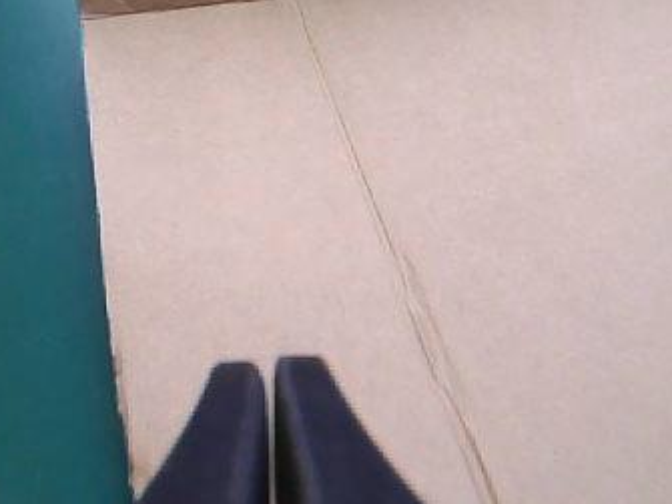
the spot at pixel (496, 318) depth (from camera) - 32.2cm
camera depth of the spot at pixel (3, 235) - 37.3cm
camera-to-spot at pixel (638, 254) distance - 33.3cm
